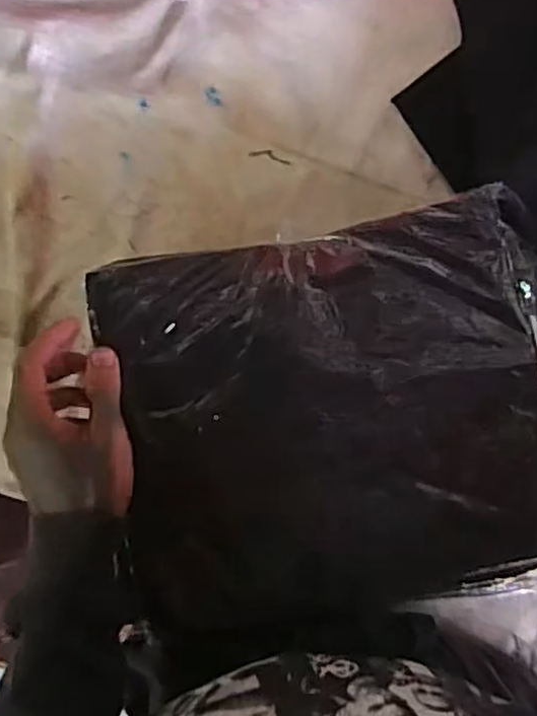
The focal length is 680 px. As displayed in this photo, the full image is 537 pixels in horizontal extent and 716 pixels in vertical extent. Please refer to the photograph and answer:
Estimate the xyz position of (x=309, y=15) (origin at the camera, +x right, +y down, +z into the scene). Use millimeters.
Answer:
(36, -278, 562)

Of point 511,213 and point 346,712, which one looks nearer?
point 346,712

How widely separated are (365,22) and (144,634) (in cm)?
50.0

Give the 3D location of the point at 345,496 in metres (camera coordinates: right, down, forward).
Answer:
(0.057, 0.099, 0.478)

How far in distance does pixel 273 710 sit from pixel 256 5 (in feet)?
1.70

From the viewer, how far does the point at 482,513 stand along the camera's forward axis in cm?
46.5

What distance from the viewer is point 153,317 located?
1.591 ft

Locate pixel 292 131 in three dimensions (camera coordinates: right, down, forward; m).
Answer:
(0.023, -0.185, 0.565)

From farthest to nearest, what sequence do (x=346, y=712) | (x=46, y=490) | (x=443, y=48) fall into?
(x=443, y=48) → (x=46, y=490) → (x=346, y=712)

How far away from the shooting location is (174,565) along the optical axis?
47.7cm

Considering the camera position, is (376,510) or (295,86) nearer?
(376,510)

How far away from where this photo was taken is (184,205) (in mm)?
576

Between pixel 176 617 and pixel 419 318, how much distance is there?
0.881 feet

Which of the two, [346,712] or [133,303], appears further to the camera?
[133,303]

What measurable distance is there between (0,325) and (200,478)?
0.24 meters

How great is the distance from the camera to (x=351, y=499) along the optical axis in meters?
0.48

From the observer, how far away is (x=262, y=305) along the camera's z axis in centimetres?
47.9

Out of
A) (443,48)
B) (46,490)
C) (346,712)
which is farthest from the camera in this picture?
(443,48)

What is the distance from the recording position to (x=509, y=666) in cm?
52.4

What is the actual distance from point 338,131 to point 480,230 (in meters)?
0.16

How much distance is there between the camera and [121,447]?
1.485 ft

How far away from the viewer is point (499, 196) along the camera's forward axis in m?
0.47

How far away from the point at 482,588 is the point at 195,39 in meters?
0.48
